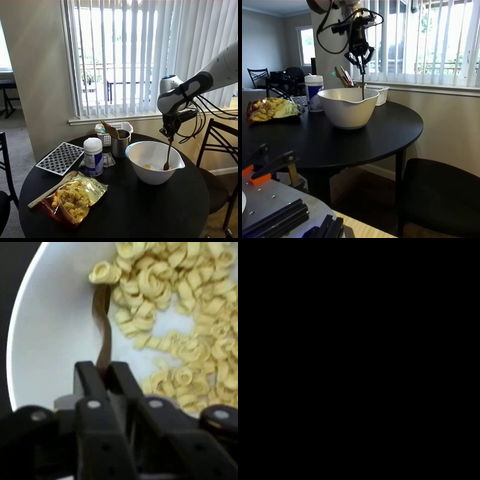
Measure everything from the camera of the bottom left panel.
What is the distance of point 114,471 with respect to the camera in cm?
9.2

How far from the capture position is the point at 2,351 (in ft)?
1.405

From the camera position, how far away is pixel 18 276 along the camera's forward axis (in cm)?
39.9

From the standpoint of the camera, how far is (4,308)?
16.13 inches

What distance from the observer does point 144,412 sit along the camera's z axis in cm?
12.7

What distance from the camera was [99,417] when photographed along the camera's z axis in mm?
119

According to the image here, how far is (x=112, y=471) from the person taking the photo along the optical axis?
0.092 m

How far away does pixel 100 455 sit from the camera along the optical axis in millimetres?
96
